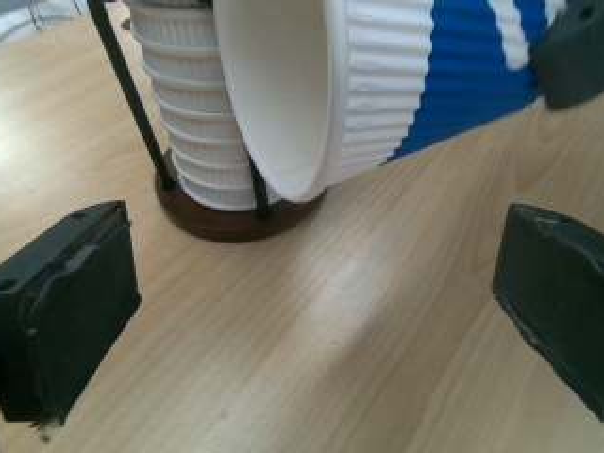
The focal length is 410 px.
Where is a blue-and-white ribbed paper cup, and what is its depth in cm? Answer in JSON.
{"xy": [365, 78], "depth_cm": 8.2}
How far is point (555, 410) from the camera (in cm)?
16.4
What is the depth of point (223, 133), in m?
0.192
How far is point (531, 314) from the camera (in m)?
0.080
